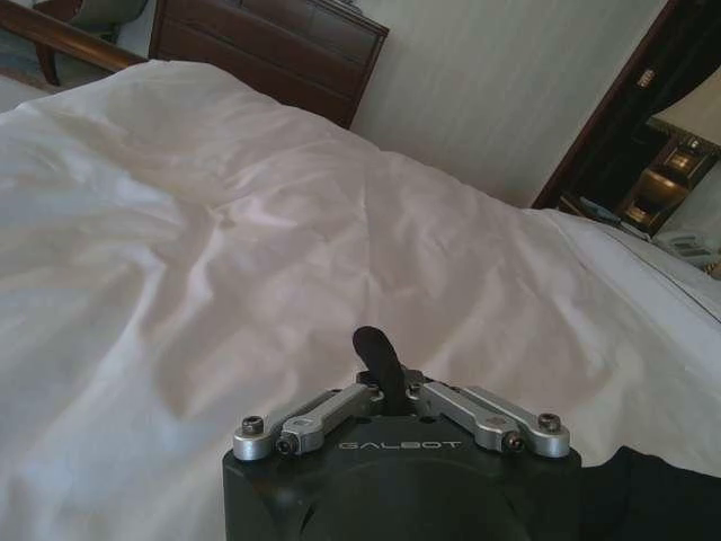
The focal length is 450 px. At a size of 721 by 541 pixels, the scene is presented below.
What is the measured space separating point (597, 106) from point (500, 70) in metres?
0.723

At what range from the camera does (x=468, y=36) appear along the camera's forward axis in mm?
2779

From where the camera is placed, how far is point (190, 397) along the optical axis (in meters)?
0.308

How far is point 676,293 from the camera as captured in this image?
908mm

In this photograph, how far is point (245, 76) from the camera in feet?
7.896

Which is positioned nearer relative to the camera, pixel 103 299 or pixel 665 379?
pixel 103 299

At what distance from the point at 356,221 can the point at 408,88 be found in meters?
2.570

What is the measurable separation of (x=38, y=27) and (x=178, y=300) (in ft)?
3.402

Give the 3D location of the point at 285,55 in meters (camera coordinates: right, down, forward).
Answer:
(-0.410, -1.183, 2.364)

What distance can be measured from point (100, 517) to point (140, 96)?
698 mm

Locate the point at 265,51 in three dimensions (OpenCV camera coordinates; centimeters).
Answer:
(-51.6, -120.1, 235.1)

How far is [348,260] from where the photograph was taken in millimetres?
549

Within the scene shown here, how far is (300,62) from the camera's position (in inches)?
93.83

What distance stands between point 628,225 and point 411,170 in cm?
141.5

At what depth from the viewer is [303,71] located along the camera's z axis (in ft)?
7.897

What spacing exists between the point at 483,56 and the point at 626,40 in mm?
911

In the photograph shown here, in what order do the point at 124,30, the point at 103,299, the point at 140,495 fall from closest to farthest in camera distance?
1. the point at 140,495
2. the point at 103,299
3. the point at 124,30

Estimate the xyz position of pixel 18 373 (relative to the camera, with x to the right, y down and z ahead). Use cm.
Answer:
(-21.2, 5.9, 27.2)

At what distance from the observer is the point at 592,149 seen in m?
3.050

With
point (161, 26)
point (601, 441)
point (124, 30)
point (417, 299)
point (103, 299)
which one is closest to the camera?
point (103, 299)

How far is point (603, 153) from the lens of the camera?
3.034 m

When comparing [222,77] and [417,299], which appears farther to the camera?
[222,77]
